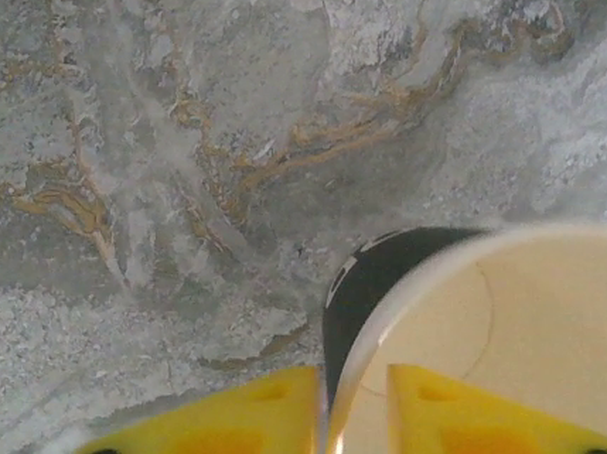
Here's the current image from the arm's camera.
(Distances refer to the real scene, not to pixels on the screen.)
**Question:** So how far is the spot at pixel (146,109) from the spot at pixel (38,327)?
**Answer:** around 3 inches

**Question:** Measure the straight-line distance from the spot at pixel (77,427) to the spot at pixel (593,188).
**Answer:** around 8 inches

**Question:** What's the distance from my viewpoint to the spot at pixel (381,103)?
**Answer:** around 8 inches

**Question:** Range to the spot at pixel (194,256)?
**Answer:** around 8 inches

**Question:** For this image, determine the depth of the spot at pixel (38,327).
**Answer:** around 8 inches

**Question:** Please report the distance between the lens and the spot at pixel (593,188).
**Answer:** around 8 inches

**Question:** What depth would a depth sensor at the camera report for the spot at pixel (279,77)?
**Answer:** around 8 inches

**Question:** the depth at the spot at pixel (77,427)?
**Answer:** around 8 inches

